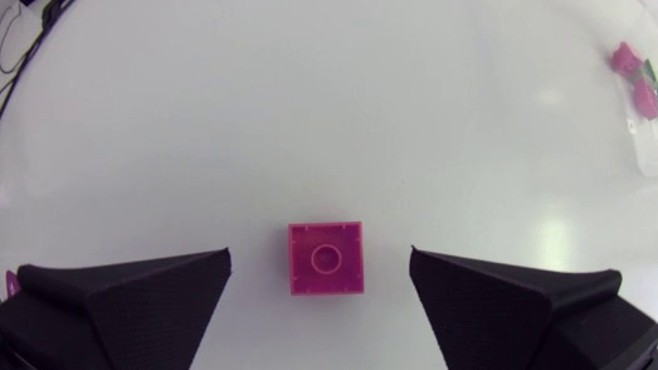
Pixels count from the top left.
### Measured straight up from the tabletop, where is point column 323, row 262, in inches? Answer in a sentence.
Relative to the tabletop, the height of point column 323, row 262 is 0.7 in.

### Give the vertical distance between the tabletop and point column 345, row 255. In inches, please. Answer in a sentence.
Measured up from the tabletop, point column 345, row 255 is at 0.7 in.

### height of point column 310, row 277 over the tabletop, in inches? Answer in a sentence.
Relative to the tabletop, the height of point column 310, row 277 is 0.8 in.

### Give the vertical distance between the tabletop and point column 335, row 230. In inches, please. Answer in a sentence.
Measured up from the tabletop, point column 335, row 230 is at 0.8 in.

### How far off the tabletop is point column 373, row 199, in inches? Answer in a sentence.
Measured up from the tabletop, point column 373, row 199 is at 0.0 in.

